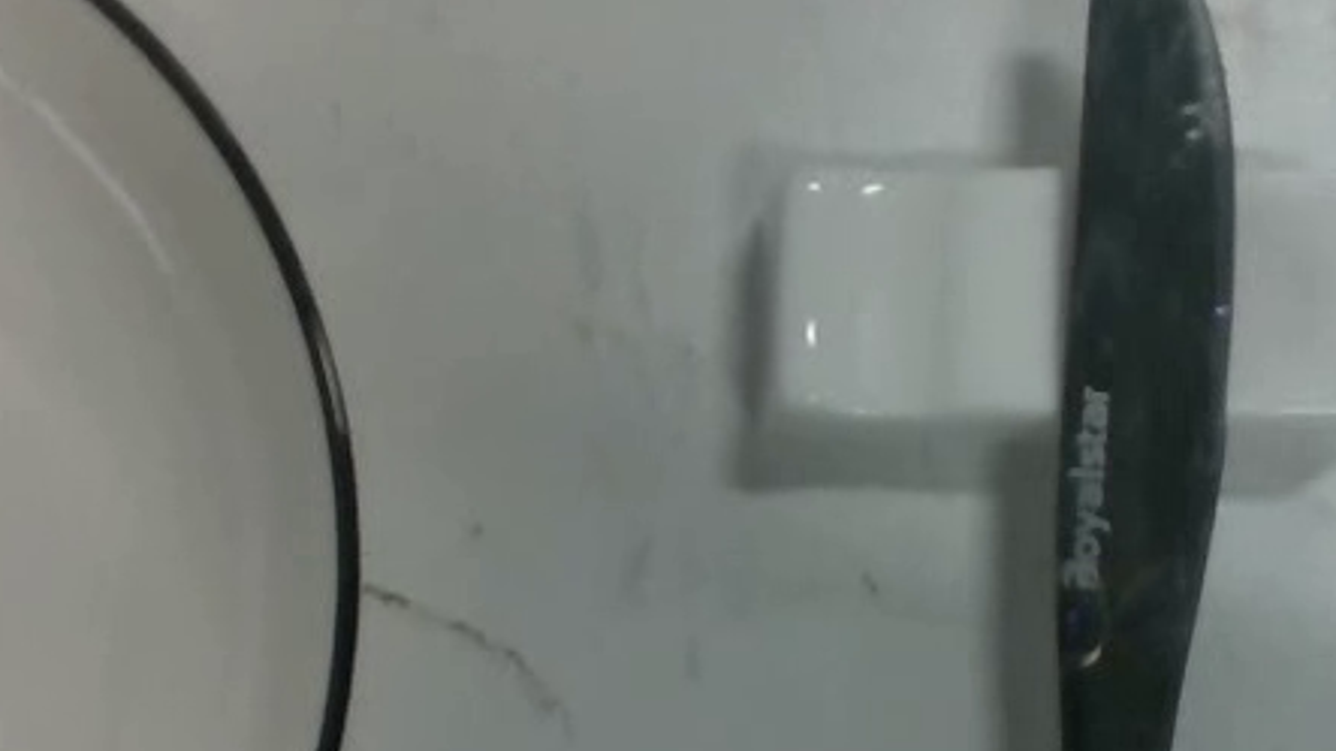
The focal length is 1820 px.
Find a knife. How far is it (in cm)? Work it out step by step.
Location: (1147, 333)
Opposite edges: (1056, 549), (1204, 556)
Span in pixels = √((1204 − 1056)² + (556 − 549)²) = 148 px
True span ≈ 1.7 cm
Depth = focal length × true span / span in pixels = 1820 × 1.7 / 148 = 20.9 cm
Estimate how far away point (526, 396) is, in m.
0.237
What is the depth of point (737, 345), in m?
0.237
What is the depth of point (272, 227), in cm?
20.5
